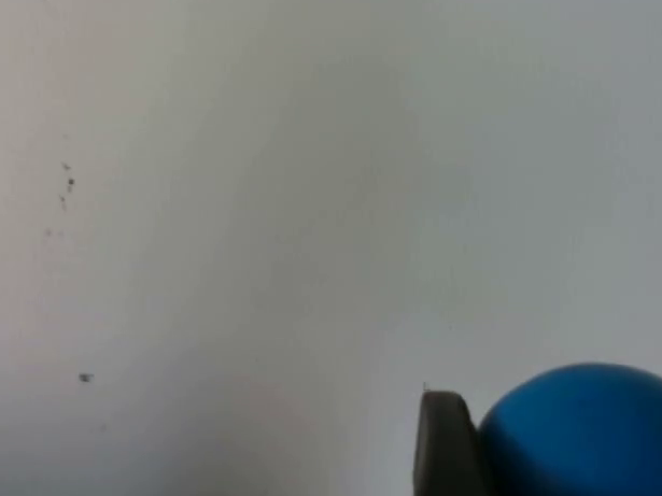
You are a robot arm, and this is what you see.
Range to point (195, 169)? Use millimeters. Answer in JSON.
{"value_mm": 281}

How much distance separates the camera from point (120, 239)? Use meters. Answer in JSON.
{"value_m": 0.280}

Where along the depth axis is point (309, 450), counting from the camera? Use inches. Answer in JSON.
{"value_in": 11.0}

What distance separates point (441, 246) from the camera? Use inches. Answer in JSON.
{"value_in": 11.0}

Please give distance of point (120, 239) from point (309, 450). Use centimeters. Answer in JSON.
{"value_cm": 12.1}

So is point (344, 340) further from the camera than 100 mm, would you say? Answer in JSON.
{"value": true}

